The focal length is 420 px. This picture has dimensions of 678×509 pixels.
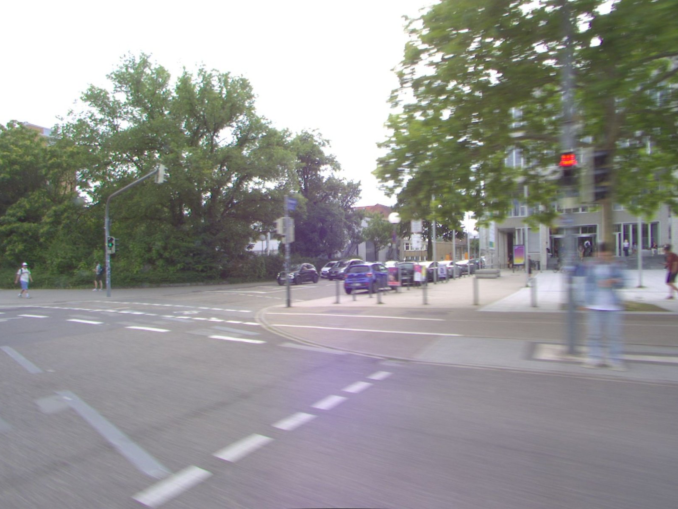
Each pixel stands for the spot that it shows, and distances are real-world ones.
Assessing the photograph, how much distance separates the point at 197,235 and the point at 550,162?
84.6ft

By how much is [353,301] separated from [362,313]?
3.93 meters

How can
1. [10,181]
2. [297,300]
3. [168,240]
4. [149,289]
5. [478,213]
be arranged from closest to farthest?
[478,213], [297,300], [149,289], [168,240], [10,181]

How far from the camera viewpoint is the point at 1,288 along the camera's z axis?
27.1 meters

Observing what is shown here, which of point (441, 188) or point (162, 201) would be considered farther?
point (162, 201)

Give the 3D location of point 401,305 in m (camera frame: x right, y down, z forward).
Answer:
(2.18, 1.70, 14.43)

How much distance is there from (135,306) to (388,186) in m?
10.7

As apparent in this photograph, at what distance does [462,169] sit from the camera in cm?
1111

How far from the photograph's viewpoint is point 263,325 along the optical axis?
11357mm

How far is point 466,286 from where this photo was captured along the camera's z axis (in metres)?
25.9

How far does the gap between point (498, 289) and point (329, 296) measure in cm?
987

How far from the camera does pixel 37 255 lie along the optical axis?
29858 millimetres

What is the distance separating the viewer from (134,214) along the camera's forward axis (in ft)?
99.9

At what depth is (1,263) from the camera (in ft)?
104

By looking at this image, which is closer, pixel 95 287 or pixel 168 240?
pixel 95 287

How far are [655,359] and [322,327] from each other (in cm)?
675

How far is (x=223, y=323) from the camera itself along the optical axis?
37.7ft

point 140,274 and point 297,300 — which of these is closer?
point 297,300

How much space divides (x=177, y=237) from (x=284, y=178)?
33.9 ft

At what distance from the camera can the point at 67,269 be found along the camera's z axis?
91.8 feet

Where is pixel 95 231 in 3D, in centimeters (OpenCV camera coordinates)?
(-1938, -175, 3310)

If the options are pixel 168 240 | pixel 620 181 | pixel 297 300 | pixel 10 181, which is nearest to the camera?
pixel 620 181

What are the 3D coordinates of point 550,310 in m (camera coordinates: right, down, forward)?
(5.92, 1.52, 11.64)
